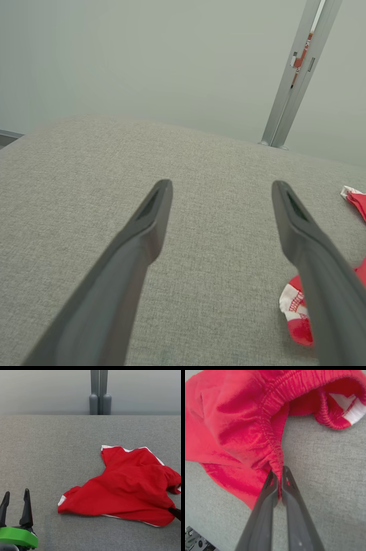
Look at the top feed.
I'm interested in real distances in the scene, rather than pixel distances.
Kindly provide the distance between point (127, 262) and point (335, 187). 36.6 centimeters.
Quick one: depth of point (335, 187)? 34.6 centimeters.
Which has the larger distance to the camera, point (127, 262) or point (13, 253)? Point (13, 253).
How far into the scene is point (28, 316), counting from the camera? 18.7 centimeters.
i need the depth for point (157, 289) 20.7 centimeters.
Estimate, in the real 3D scene, the distance from point (28, 316) to point (13, 253). 6.0 centimeters.
Tell me how far it is between point (49, 88) and point (157, 289). 79.3 centimeters.
Out of point (49, 88) and point (117, 45), which one is the farther away? Point (49, 88).
